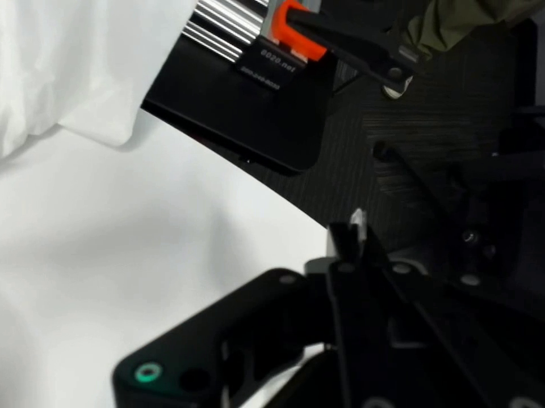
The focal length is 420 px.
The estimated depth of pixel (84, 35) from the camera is 20.3 cm.
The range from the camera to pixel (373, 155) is 131.5 cm.
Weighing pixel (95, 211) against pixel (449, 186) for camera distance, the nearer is pixel (95, 211).
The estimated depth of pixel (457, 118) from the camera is 157.7 cm.
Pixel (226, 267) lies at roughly 25.4 cm from the camera.
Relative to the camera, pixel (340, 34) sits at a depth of 26.1 cm.
